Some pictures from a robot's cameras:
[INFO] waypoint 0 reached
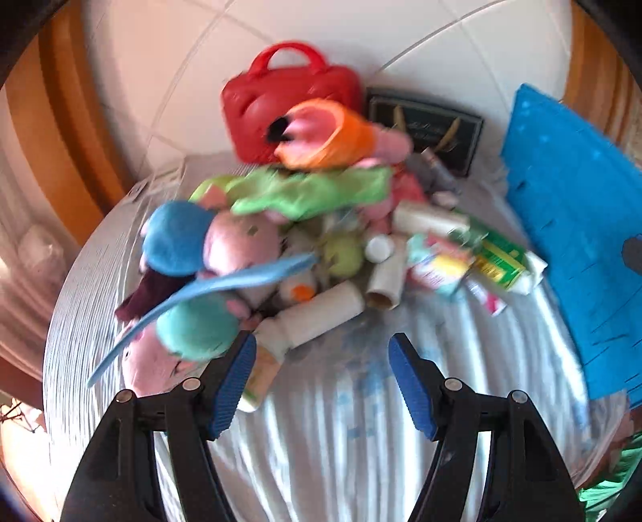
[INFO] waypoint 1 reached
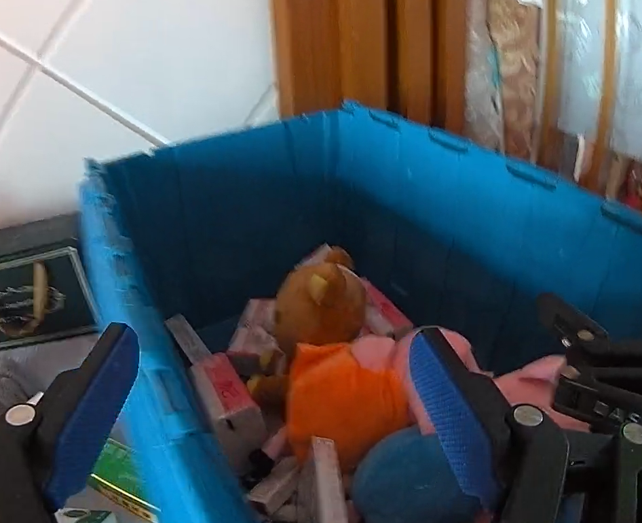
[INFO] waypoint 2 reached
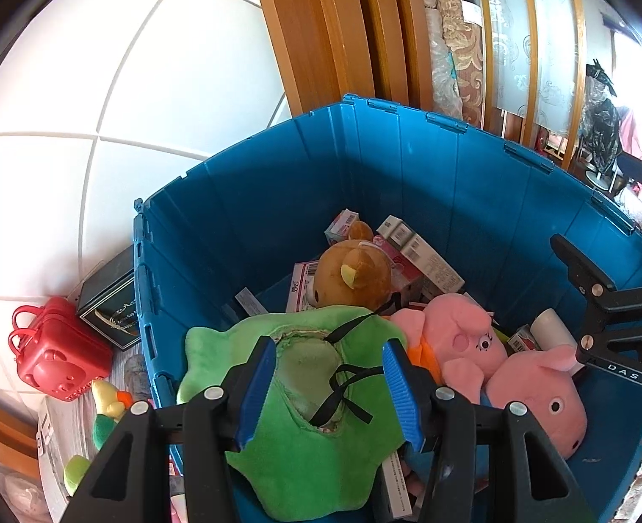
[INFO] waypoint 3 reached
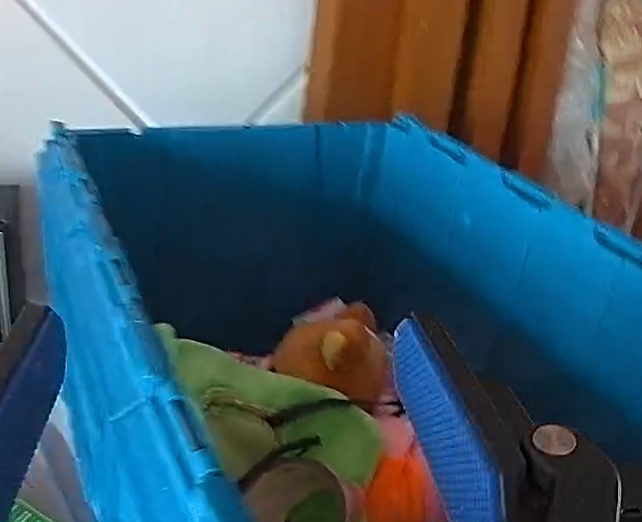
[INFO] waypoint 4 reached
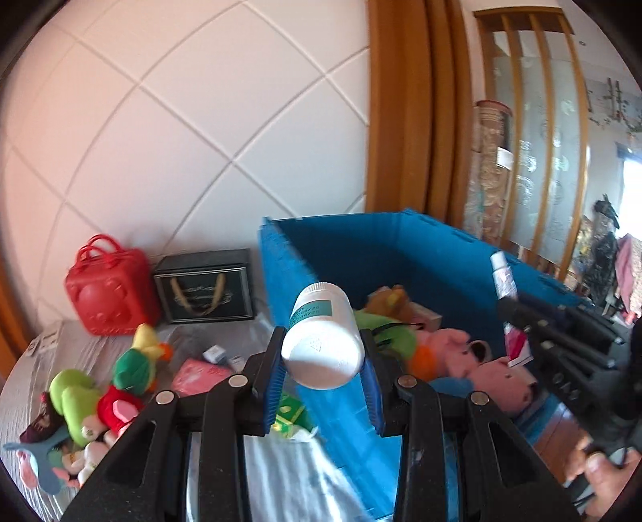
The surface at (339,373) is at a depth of 0.098 m.
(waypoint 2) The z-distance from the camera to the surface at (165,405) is 0.105 m.
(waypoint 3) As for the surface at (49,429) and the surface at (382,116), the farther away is the surface at (382,116).
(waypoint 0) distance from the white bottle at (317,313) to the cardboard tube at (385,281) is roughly 0.091 m
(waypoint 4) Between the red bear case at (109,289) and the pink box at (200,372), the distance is 0.332 m.
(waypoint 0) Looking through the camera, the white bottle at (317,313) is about 0.278 m away.
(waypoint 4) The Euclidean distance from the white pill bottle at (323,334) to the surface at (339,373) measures 0.020 m.
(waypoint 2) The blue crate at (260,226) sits 0.458 m from the camera.
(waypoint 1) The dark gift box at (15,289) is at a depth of 0.516 m.
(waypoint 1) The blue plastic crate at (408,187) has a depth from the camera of 0.542 m.
